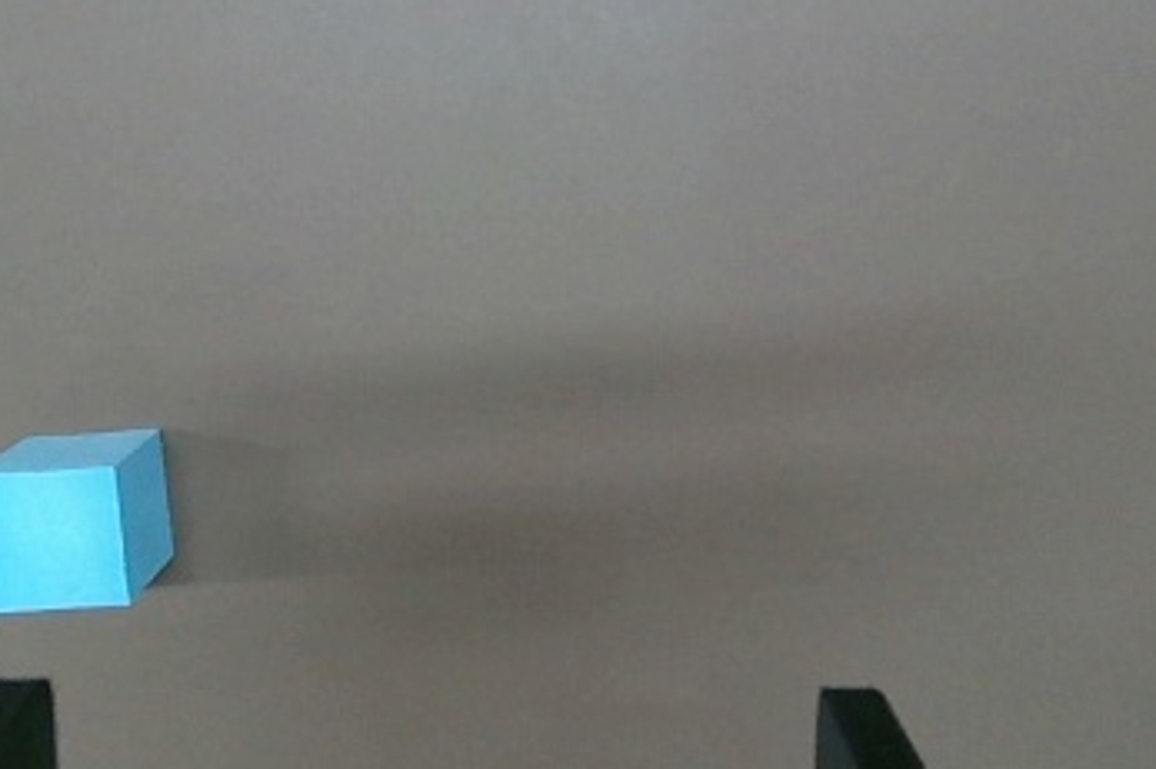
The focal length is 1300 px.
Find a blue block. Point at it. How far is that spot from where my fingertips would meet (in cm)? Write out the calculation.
Where the fingertips would meet: pixel (442, 712), depth ≈ 16.4 cm
Blue block: pixel (71, 511), depth ≈ 52.0 cm
Forward = object depth − fingertip depth = 52.0 − 16.4 = 35.6 cm
Right of the fingertips ≈ -17.2 cm
Down from the fingertips ≈ 5.4 cm
Total distance = √(forward² + right² + down²) = √(35.6² + (-17.2)² + 5.4²) = 39.9 cm
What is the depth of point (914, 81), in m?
0.55
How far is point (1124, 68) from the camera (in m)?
0.54
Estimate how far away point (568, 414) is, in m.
0.57
